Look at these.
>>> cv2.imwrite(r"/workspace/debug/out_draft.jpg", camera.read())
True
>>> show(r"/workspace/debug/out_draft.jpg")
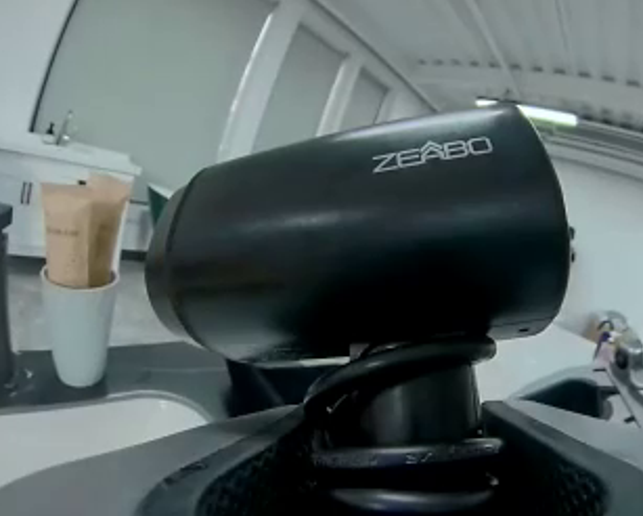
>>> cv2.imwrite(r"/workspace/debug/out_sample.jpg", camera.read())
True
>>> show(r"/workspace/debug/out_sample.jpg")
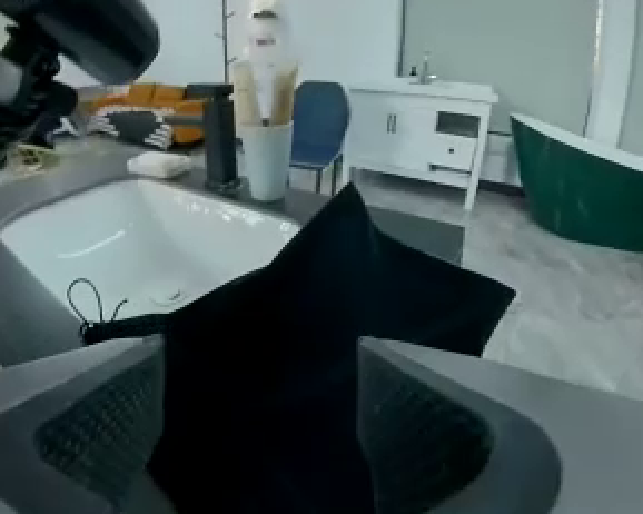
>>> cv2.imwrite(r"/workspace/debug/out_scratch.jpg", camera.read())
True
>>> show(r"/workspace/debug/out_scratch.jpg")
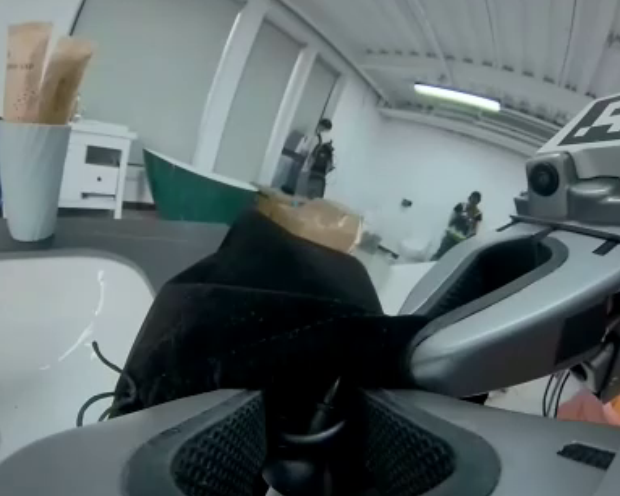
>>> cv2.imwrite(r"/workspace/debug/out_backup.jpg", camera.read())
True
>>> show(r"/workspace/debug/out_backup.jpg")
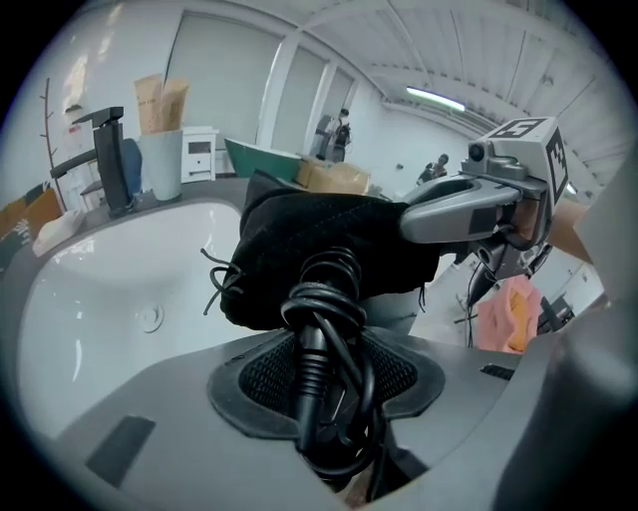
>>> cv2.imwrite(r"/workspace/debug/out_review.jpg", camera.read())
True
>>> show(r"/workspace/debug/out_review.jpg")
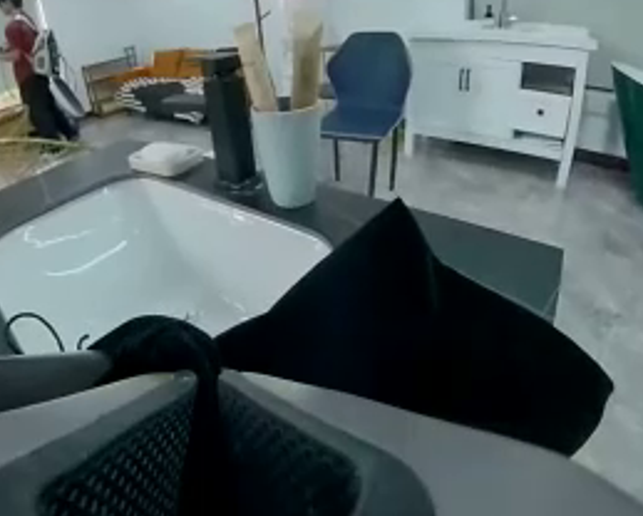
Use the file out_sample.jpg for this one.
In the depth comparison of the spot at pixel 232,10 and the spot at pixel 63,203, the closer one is the spot at pixel 63,203.
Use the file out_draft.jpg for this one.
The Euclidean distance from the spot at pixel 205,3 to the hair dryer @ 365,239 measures 3.30 m.
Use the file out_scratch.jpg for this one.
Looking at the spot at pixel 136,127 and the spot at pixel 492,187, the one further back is the spot at pixel 492,187.
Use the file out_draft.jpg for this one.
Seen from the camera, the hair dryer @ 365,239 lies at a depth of 0.09 m.
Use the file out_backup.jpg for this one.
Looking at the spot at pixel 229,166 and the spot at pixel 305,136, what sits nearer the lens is the spot at pixel 229,166.
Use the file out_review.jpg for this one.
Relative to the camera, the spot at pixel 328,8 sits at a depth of 2.69 m.
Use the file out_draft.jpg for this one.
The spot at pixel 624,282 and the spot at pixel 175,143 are 5.36 m apart.
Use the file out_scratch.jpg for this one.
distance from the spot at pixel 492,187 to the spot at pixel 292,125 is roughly 3.38 m
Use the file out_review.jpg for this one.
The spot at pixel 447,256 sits 0.38 m from the camera.
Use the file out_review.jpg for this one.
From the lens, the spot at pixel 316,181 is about 0.46 m away.
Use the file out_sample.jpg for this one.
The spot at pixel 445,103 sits 2.12 m from the camera.
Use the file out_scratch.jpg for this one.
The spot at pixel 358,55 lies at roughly 3.33 m from the camera.
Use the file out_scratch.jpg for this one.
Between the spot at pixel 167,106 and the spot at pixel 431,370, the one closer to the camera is the spot at pixel 431,370.
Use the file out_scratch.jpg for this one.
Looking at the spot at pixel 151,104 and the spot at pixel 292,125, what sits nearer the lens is the spot at pixel 151,104.
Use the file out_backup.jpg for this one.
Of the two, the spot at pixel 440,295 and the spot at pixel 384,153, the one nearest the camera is the spot at pixel 440,295.
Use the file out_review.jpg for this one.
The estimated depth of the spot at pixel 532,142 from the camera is 2.11 m.
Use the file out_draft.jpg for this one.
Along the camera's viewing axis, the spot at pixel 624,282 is 2.92 m out.
